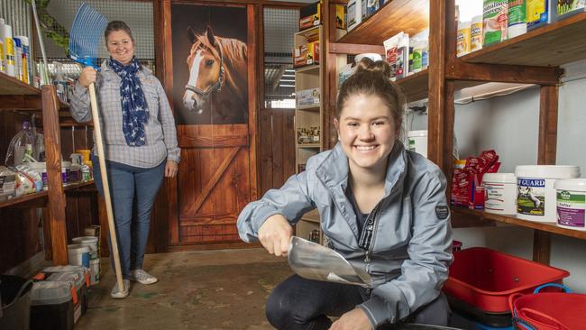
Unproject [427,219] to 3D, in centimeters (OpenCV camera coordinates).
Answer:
(38, 15, 111)

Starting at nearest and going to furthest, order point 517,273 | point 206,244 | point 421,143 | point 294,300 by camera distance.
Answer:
point 294,300 → point 517,273 → point 421,143 → point 206,244

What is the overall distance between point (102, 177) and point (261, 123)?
1.52 metres

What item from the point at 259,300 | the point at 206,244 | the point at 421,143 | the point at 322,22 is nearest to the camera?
the point at 421,143

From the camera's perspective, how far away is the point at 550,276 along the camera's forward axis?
127cm

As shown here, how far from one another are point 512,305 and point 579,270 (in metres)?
0.64

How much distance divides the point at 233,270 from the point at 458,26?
2.08 m

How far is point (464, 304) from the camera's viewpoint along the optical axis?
1250mm

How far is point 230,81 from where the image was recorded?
129 inches

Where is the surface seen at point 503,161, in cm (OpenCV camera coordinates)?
(99, -1, 185)

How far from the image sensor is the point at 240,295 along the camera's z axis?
2266 mm

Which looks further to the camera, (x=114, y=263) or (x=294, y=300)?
(x=114, y=263)

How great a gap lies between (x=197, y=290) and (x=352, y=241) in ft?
4.86

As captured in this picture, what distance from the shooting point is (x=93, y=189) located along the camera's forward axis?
2924 mm

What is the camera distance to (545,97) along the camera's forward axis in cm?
152

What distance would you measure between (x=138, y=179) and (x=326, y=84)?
1.31m

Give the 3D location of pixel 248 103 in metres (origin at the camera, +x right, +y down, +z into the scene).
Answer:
(-0.38, -0.52, 3.34)

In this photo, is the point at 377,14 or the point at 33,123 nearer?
the point at 377,14

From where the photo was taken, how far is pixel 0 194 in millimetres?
1526

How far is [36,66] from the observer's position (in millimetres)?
2969

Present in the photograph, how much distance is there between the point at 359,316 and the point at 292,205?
396mm

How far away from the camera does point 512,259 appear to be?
145 centimetres

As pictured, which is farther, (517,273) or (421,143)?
(421,143)
